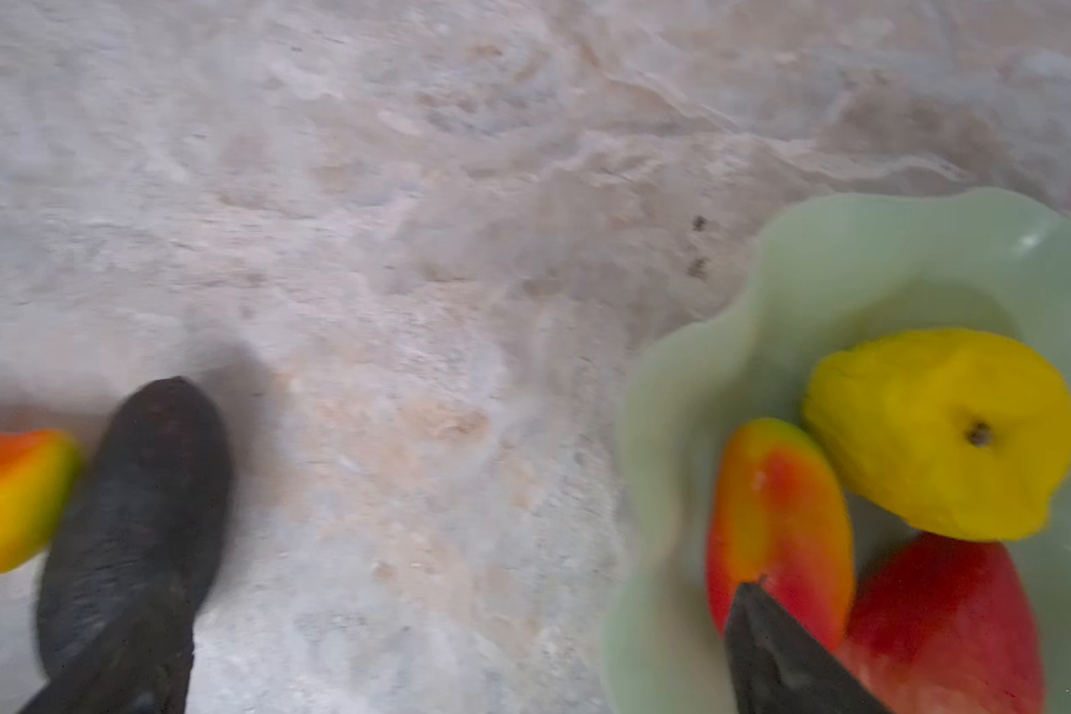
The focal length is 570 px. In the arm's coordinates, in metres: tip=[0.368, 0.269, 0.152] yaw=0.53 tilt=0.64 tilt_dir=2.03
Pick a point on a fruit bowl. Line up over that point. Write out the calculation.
Fruit bowl: pixel (952, 266)
Spot straight below the gripper: (458, 477)
Error right in the picture ~ 0.175 m
Error up in the picture ~ 0.073 m
Picture right, in the arm's axes = (cos(yaw), sin(yaw)) = (cos(0.53), sin(0.53)) = (0.863, 0.506)
Picture up, in the arm's axes = (-sin(yaw), cos(yaw)) = (-0.506, 0.863)
Move = error right * picture right + error up * picture up = 0.175 * (0.863, 0.506) + 0.073 * (-0.506, 0.863) = (0.114, 0.152) m
New position = tip + move = (0.368, 0.269) + (0.114, 0.152) = (0.482, 0.421) m
Distance to move = sqrt(0.114**2 + 0.152**2) = 0.190 m
Lined up to begin with (within 0.02 m)? 0.190 >= 0.02, so no
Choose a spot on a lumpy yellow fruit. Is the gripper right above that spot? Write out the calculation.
Lumpy yellow fruit: pixel (940, 413)
Spot straight below the gripper: (458, 477)
Error right in the picture ~ 0.147 m
Error up in the picture ~ 0.025 m
Picture right, in the arm's axes = (cos(yaw), sin(yaw)) = (cos(0.53), sin(0.53)) = (0.863, 0.506)
Picture up, in the arm's axes = (-sin(yaw), cos(yaw)) = (-0.506, 0.863)
Move = error right * picture right + error up * picture up = 0.147 * (0.863, 0.506) + 0.025 * (-0.506, 0.863) = (0.114, 0.096) m
New position = tip + move = (0.368, 0.269) + (0.114, 0.096) = (0.482, 0.365) m
Distance to move = sqrt(0.114**2 + 0.096**2) = 0.149 m
Lined up (within 0.02 m)? 0.149 >= 0.02, so no
